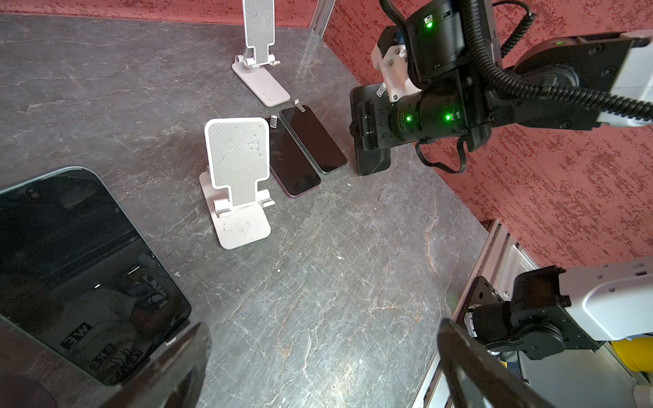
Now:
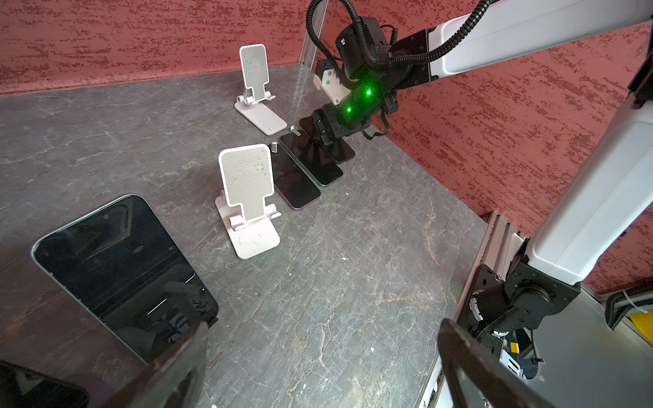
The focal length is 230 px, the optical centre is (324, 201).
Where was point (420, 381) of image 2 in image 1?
[407, 398]
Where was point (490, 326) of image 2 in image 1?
[486, 346]
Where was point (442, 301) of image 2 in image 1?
[436, 313]
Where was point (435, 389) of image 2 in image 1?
[421, 406]
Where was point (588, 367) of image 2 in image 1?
[569, 389]
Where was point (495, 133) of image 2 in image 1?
[513, 138]
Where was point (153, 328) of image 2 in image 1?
[104, 336]
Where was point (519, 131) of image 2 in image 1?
[540, 140]
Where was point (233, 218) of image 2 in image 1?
[218, 202]
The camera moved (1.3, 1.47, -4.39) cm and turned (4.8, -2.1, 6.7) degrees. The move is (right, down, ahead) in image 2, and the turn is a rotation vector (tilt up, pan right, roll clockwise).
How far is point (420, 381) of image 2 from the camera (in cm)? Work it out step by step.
In image 1: (407, 398)
Lens distortion: small, but non-square pixels can throw off triangulation
Estimated depth ≈ 31.0 cm
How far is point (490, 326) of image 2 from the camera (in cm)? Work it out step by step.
In image 1: (486, 346)
Lens distortion: small, but non-square pixels can throw off triangulation
Estimated depth ≈ 36.0 cm
